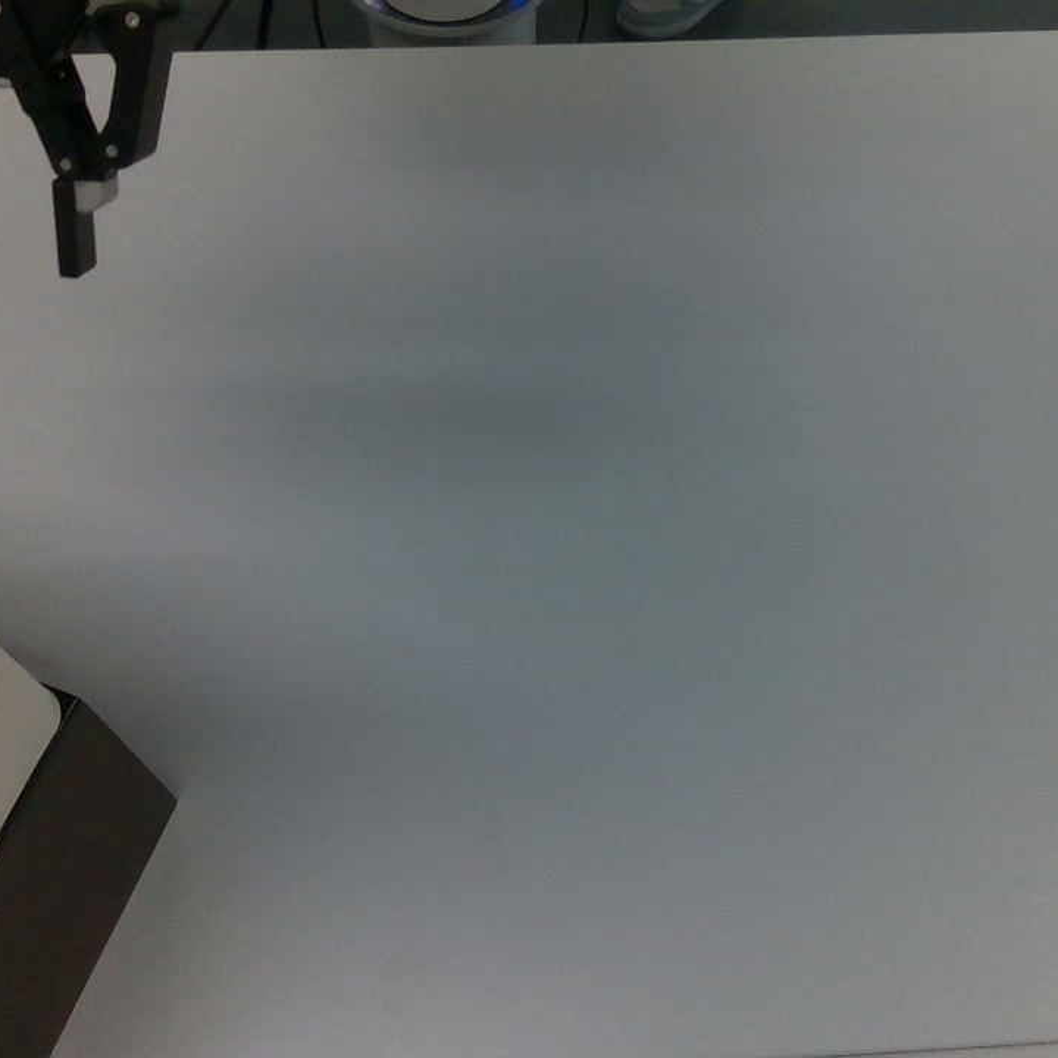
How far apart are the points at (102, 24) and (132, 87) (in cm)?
2.5
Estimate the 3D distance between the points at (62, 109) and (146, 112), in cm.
3.1
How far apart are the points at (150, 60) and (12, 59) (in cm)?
4.8
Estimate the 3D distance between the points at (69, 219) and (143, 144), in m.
0.040
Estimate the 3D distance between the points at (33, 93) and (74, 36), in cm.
3.0
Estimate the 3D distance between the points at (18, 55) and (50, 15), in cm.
1.8
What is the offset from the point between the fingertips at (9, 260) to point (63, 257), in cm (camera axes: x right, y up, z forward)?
2.7, -0.2, -1.3
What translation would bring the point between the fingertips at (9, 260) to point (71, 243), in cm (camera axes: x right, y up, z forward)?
3.1, 0.4, -1.6
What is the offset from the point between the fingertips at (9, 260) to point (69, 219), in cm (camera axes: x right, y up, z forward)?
3.2, 1.2, -2.0
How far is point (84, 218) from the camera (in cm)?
50.9
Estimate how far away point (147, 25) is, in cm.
47.1
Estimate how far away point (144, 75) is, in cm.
48.2
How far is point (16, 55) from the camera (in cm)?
47.4
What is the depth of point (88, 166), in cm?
49.9
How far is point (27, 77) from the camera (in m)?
0.477
